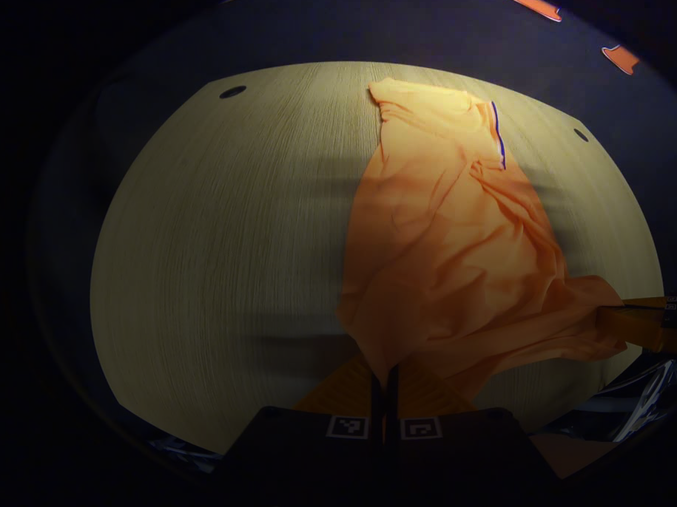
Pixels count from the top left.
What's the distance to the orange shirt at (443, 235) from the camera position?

about 18.6 centimetres

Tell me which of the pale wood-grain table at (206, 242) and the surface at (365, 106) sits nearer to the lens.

the pale wood-grain table at (206, 242)

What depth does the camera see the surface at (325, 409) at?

about 8.3 centimetres

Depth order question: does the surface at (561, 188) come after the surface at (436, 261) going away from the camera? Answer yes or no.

yes

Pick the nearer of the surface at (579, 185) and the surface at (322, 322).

the surface at (322, 322)

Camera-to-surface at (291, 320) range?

about 17.6 centimetres

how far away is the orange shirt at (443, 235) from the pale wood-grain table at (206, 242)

about 22.0 centimetres

